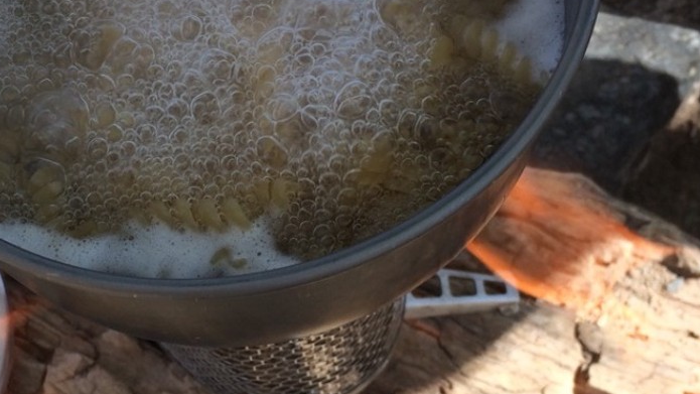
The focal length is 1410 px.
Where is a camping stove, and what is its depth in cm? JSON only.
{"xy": [326, 384], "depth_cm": 40.0}
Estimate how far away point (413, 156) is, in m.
0.313
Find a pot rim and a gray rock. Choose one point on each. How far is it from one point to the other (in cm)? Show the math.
Pot rim: at (404, 226), depth ~ 27.0 cm
Gray rock: at (623, 97), depth ~ 55.0 cm
Offset in the image plane ~ 11.4 cm
Depth offset = 55.0 - 27.0 = 28.0 cm
Straight-line distance = sqrt(offset in the image plane**2 + depth offset**2) = sqrt(11.4**2 + 28.0**2) = 30.2 cm
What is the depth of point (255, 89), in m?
0.330
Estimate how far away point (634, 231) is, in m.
0.441
